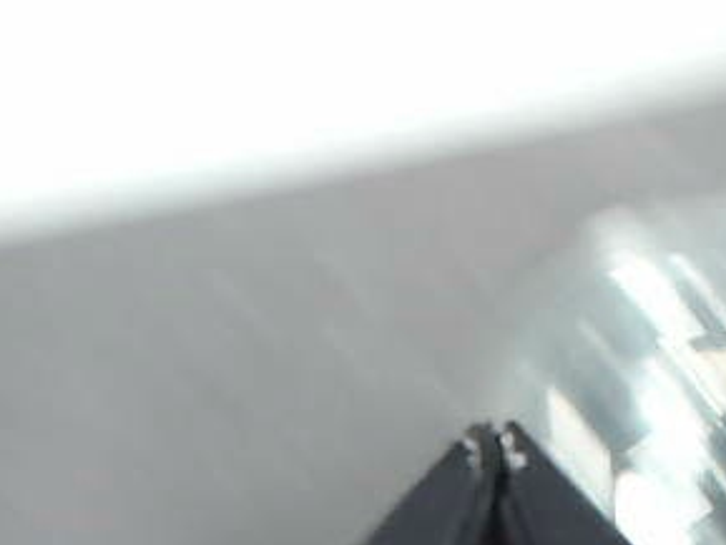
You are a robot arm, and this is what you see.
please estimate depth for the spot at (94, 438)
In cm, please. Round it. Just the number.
63

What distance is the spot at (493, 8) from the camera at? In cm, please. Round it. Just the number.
87

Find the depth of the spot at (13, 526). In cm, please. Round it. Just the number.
58

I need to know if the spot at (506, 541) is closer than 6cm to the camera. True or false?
False

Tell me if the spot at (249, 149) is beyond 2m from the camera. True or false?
False

